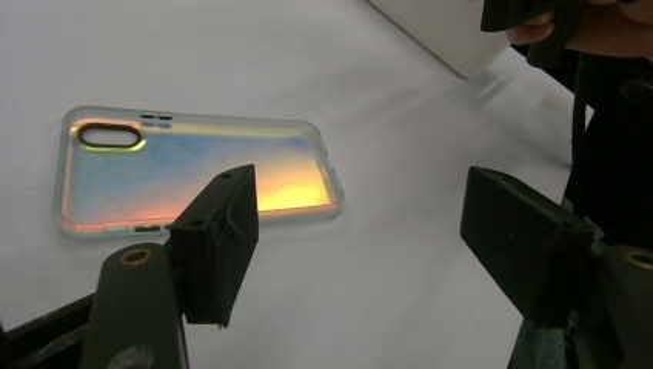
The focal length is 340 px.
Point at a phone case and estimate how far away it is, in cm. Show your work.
Pixel: (134, 172)
Edges: (59, 172), (334, 172)
Span in the image = 334 - 59 = 275 px
Physical span ~ 15.5 cm
Depth = focal length * physical span / span in the image = 340 * 15.5 / 275 = 19.2 cm
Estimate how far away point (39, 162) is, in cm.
16.4
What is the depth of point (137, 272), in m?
0.062
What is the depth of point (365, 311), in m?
0.184
